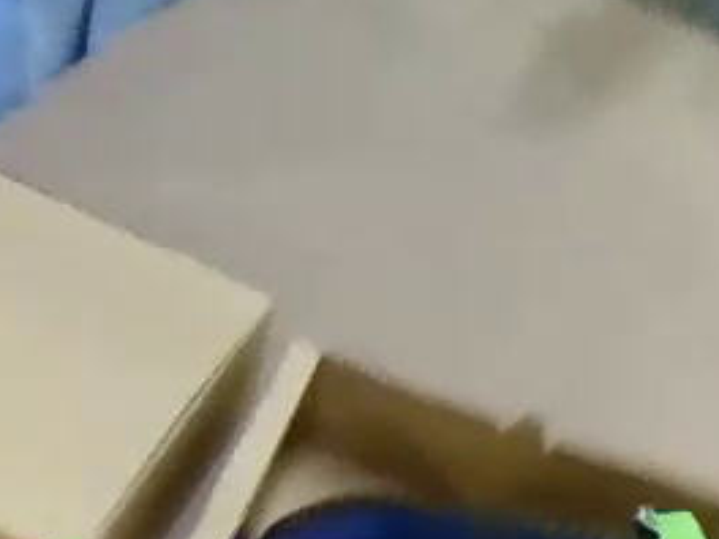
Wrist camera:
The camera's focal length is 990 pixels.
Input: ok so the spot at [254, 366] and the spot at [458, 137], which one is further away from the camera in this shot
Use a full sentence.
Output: Between the spot at [254, 366] and the spot at [458, 137], the one lying at greater depth is the spot at [458, 137].
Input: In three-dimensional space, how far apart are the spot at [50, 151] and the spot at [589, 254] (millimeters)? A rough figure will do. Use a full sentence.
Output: Measured point to point, the spot at [50, 151] and the spot at [589, 254] are 392 millimeters apart.
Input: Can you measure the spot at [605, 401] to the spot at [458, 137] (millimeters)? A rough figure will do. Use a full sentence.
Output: The spot at [605, 401] and the spot at [458, 137] sit about 267 millimeters from each other.
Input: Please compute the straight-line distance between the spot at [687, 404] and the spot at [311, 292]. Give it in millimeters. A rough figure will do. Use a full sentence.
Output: The spot at [311, 292] lies at a distance from the spot at [687, 404] of about 253 millimeters.
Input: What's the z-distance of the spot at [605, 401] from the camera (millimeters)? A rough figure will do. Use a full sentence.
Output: The distance between the lens and the spot at [605, 401] is 599 millimeters.
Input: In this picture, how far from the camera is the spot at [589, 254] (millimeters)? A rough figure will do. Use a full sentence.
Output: The photo places the spot at [589, 254] at a depth of 701 millimeters.
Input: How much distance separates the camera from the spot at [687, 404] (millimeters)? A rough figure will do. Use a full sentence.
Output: The spot at [687, 404] appears at a camera distance of 611 millimeters.
